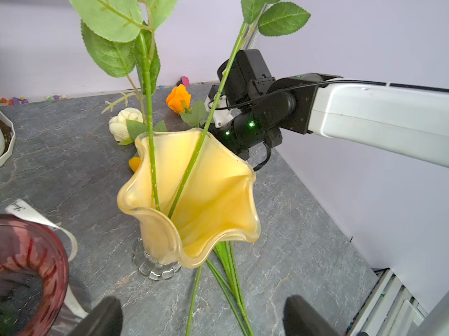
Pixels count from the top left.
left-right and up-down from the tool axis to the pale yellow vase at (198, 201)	Left 0.1 cm; down 6.0 cm.
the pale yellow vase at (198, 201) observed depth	28.6 cm.
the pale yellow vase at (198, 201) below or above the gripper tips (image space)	Above.
